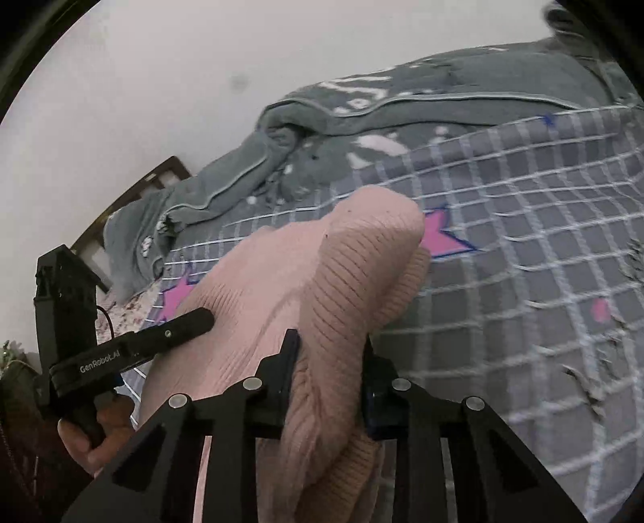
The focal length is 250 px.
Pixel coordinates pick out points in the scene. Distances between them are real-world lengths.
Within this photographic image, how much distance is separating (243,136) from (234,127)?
0.192ft

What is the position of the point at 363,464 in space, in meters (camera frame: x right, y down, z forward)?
(0.015, 0.075, 0.077)

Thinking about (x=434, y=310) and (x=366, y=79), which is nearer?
(x=434, y=310)

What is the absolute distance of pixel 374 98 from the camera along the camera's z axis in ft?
1.18

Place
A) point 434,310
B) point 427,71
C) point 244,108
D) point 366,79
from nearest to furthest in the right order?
point 434,310
point 427,71
point 366,79
point 244,108

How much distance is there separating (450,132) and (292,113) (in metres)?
0.26

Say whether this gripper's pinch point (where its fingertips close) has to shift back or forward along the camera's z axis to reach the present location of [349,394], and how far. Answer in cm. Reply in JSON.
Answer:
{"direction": "back", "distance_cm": 4.9}

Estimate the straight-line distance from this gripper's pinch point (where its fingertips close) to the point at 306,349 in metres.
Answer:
0.04

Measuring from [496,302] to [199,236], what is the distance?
564 millimetres

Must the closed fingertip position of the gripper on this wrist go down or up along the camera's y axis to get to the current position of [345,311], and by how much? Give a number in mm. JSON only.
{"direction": "up", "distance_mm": 23}

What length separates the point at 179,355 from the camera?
0.17 metres

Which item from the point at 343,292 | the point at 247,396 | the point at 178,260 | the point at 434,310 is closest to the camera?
the point at 247,396

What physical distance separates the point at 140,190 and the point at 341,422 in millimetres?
1208

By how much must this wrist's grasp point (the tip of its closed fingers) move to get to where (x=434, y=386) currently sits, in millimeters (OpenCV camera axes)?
(68, 36, 9)

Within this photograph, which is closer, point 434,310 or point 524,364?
point 524,364

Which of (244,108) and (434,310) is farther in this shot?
(244,108)

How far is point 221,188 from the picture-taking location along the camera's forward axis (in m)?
0.49

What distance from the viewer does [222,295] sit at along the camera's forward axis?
0.20m

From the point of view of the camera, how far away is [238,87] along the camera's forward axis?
659 millimetres

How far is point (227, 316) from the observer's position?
18.1cm

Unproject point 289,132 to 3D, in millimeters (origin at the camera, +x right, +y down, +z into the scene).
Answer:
(-68, -259, 398)

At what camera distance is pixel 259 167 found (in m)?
0.45

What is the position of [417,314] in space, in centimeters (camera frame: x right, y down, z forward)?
(7.4, 3.2, 19.2)

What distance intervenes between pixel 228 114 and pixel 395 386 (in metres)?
1.02

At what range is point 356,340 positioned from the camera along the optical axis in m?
0.09

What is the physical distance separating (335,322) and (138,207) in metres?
0.94

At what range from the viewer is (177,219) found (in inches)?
20.94
